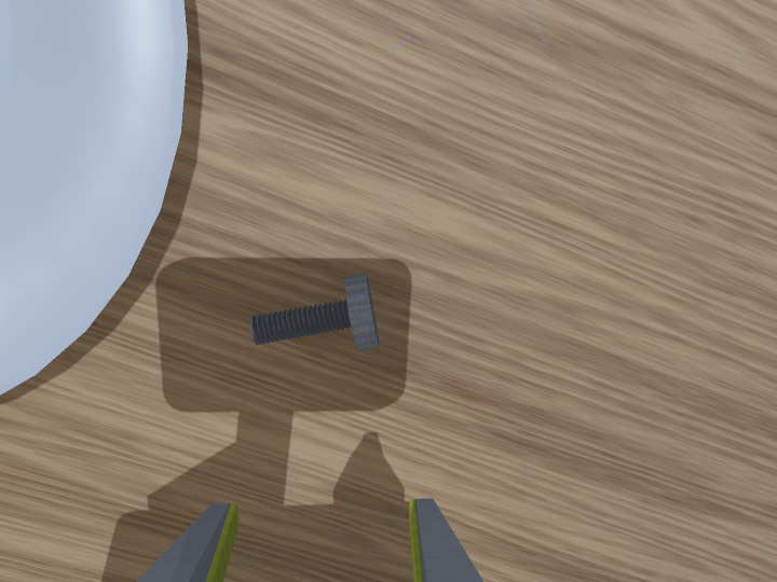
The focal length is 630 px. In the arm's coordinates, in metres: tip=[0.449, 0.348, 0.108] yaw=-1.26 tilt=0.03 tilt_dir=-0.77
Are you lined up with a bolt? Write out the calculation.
Bolt: pixel (324, 318)
Where the gripper would land: (335, 345)
Error right in the image ≈ -0.001 m
Error up in the image ≈ 0.013 m
Image right, in the arm's axes = (cos(yaw), sin(yaw)) = (cos(-1.26), sin(-1.26)) = (0.306, -0.952)
Image up, in the arm's axes = (-sin(yaw), cos(yaw)) = (0.952, 0.306)
Move = error right × image right + error up × image up = -0.001 × (0.306, -0.952) + 0.013 × (0.952, 0.306) = (0.012, 0.005) m
Target = tip + move = (0.449, 0.348) + (0.012, 0.005) = (0.461, 0.353) m
Length of the move = √(0.012² + 0.005²) = 0.013 m
Lined up (within 0.02 m)? 0.013 < 0.02, so yes
